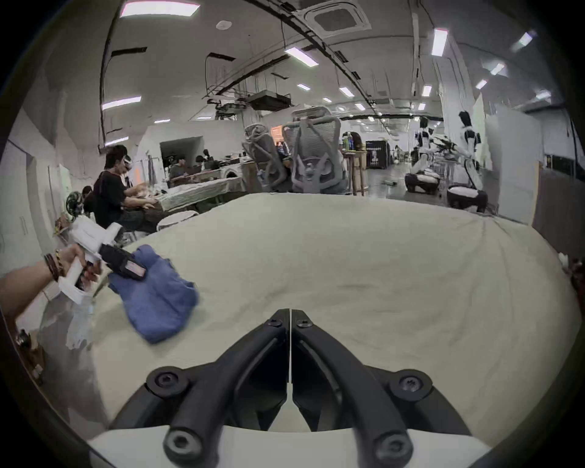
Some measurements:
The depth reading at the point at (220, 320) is 0.258 m.
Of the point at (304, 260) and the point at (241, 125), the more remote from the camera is the point at (241, 125).
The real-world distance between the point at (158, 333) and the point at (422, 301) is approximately 0.456 m.
